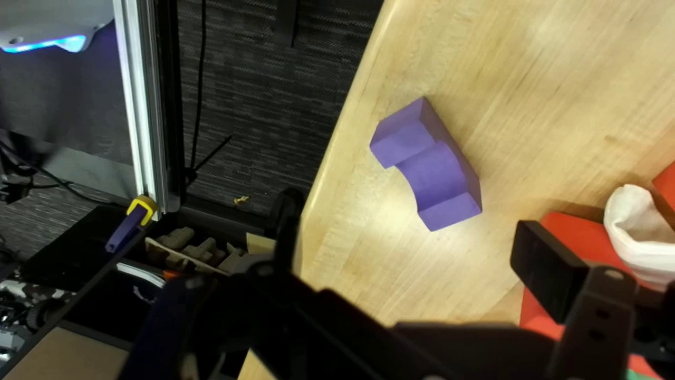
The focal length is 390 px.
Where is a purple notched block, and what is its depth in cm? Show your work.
Position in the image: (432, 163)
Edges: (392, 114), (461, 221)
Size in pixels = √((461 − 392)² + (221 − 114)²) = 127 px
Real size ≈ 8.2 cm
Depth = focal length × real size ÷ size in pixels = 390 × 8.2 ÷ 127 = 25.2 cm
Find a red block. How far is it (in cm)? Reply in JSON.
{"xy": [580, 238], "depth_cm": 24.9}
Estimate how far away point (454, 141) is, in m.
0.26
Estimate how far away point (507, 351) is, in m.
0.09
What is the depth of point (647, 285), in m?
0.24
